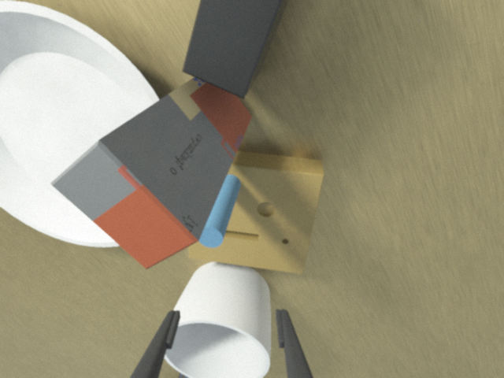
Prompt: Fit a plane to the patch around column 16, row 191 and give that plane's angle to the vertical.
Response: about 53°

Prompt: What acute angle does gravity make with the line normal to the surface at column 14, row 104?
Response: about 0°

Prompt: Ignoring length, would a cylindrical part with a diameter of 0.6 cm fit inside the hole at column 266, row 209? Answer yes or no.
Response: yes

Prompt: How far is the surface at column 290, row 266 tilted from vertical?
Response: about 90°

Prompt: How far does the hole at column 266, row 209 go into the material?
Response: about 0.3 cm

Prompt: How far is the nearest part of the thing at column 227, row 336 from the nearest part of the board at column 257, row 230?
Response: about 1.5 cm

